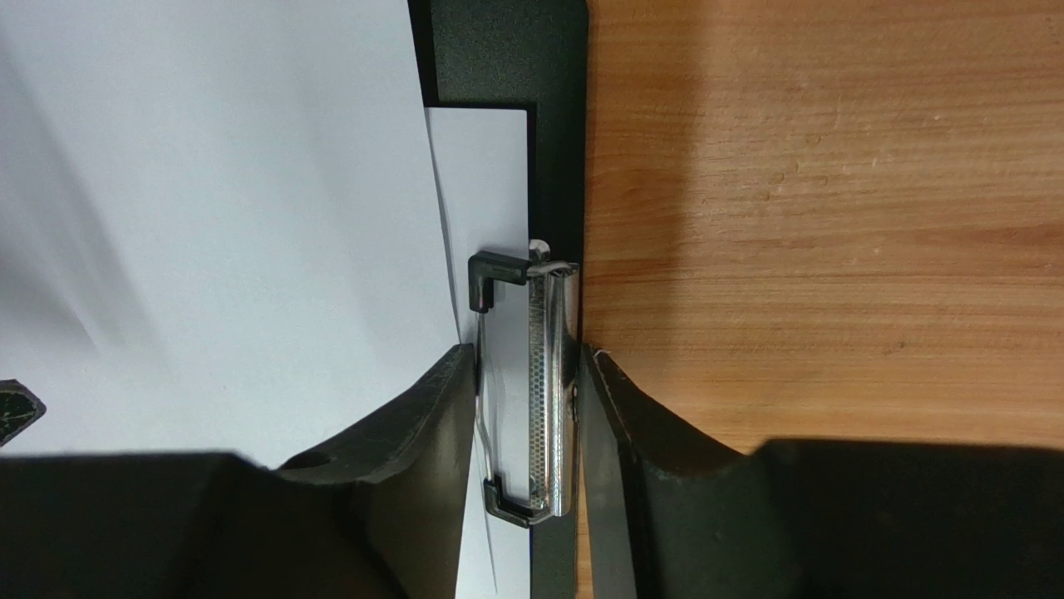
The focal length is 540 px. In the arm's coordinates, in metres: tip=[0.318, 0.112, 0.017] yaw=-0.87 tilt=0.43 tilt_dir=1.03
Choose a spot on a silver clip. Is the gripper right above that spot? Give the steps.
Silver clip: pixel (549, 324)
Spot straight below the gripper: (523, 358)
Error right in the image ≈ 0.007 m
Error up in the image ≈ 0.012 m
Image right, in the arm's axes = (cos(yaw), sin(yaw)) = (cos(-0.87), sin(-0.87)) = (0.645, -0.764)
Image up, in the arm's axes = (-sin(yaw), cos(yaw)) = (0.764, 0.645)
Move = error right × image right + error up × image up = 0.007 × (0.645, -0.764) + 0.012 × (0.764, 0.645) = (0.014, 0.002) m
New position = tip + move = (0.318, 0.112) + (0.014, 0.002) = (0.332, 0.114) m
Distance to move = √(0.014² + 0.002²) = 0.014 m
Lined up (within 0.02 m)? 0.014 < 0.02, so yes
